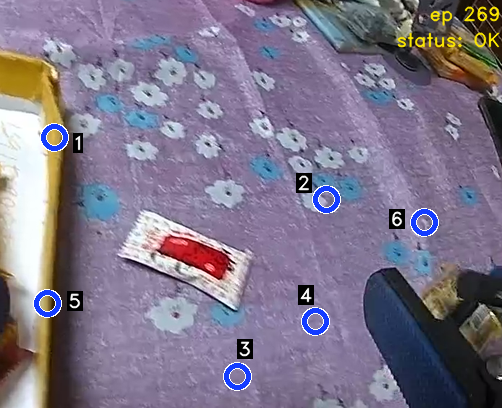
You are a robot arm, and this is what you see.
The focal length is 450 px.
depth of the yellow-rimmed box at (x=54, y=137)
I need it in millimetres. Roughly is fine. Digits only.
223
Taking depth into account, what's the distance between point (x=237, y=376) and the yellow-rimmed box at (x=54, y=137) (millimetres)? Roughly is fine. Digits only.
164
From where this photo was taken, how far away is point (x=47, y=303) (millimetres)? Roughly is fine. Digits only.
172
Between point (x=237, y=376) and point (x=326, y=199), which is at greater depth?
point (x=326, y=199)
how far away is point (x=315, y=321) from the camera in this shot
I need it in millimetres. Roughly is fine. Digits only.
269
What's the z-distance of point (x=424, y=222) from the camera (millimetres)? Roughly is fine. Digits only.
361
